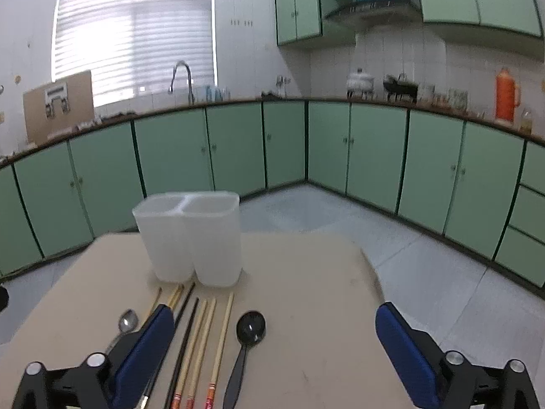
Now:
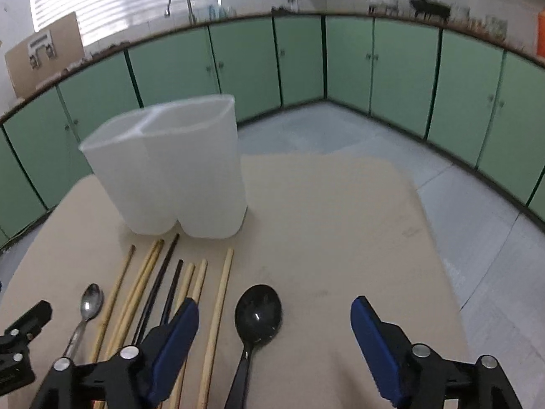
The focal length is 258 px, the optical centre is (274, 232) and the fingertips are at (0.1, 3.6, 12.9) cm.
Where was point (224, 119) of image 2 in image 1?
[233, 211]
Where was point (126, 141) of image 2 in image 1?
[171, 216]
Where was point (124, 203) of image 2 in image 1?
[158, 258]
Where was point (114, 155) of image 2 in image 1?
[160, 224]
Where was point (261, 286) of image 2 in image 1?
[253, 311]
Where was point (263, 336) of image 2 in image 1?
[254, 339]
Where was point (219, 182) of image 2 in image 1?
[226, 249]
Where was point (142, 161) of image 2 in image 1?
[180, 232]
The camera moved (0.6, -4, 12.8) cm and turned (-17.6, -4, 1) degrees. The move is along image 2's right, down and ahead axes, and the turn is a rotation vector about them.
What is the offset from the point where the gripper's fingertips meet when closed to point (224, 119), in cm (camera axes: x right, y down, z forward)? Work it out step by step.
Match in image 1: (233, 211)
Lens distortion: too large to triangulate
Estimated depth ≈ 17.5 cm
Right of the camera ≈ -3.7 cm
Down from the camera ≈ -8.4 cm
From the fingertips = (right, down, depth) - fingertips = (-3.7, -8.4, 17.5) - (0.1, 3.6, 12.9) = (-3.8, -12.0, 4.6) cm
Between the fingers? no
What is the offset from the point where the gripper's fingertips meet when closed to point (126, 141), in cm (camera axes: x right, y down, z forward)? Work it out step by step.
Match in image 1: (171, 216)
Lens distortion: too large to triangulate
Estimated depth ≈ 16.4 cm
Right of the camera ≈ -11.3 cm
Down from the camera ≈ -7.0 cm
From the fingertips = (right, down, depth) - fingertips = (-11.3, -7.0, 16.4) - (0.1, 3.6, 12.9) = (-11.4, -10.6, 3.5) cm
Between the fingers? no
